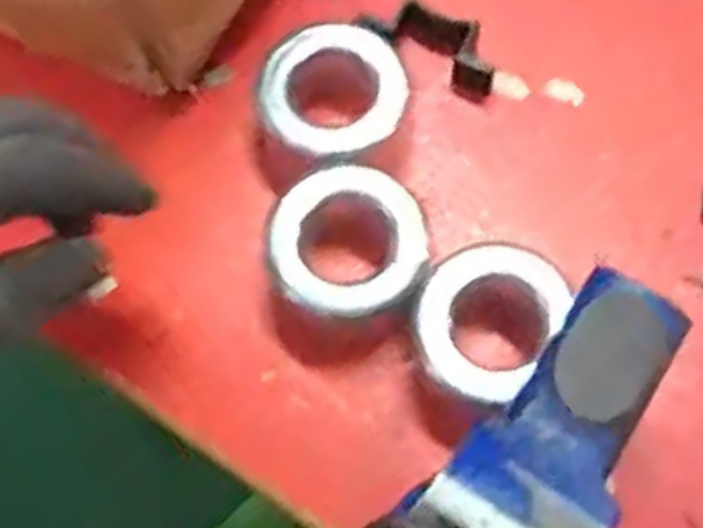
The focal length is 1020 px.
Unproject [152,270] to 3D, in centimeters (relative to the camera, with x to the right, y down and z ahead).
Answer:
(-8.0, 0.2, 42.3)

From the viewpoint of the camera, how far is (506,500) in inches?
11.63

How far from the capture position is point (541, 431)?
31.7cm

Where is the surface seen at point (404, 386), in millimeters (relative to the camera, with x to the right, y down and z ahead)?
(21, 47, 402)

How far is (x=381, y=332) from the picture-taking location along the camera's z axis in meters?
0.41

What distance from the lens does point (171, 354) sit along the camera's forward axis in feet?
1.35

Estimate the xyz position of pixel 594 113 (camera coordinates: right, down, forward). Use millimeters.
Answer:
(106, -66, 439)

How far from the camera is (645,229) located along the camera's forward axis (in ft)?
1.39

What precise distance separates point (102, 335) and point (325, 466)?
10.4 cm

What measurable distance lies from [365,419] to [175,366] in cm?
7.8

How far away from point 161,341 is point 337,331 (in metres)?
0.07

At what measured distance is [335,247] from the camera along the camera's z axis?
1.325 ft

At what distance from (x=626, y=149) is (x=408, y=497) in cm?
17.4

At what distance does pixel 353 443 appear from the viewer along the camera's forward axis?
1.293 ft

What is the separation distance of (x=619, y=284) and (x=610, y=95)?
0.14 metres

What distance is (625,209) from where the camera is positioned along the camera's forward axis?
42.5 centimetres

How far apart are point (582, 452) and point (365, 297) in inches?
4.13

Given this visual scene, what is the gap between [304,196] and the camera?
1.286ft
